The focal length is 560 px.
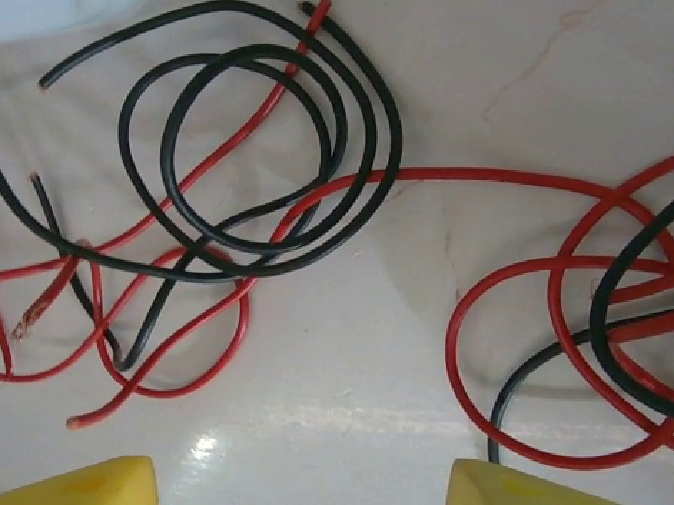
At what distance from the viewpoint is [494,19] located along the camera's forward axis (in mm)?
151

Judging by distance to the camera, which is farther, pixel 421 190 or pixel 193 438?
pixel 193 438

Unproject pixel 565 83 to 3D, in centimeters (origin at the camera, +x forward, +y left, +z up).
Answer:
(14.8, -5.7, 4.2)

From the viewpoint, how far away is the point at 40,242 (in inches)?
8.81

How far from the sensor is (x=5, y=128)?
0.722 feet

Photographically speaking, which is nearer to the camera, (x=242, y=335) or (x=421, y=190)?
(x=421, y=190)

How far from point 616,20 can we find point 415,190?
0.062 m

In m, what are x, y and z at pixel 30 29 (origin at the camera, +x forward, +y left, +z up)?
(0.138, 0.077, 0.056)

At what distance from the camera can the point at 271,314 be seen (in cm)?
19.0

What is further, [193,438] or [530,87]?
[193,438]

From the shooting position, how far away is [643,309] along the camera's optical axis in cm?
15.0

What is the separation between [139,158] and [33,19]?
68 millimetres

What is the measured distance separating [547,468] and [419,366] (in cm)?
4.6

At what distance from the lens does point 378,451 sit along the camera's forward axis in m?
0.183

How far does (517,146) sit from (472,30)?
0.033 m

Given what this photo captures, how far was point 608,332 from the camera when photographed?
0.481 ft

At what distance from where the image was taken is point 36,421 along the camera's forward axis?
0.801ft
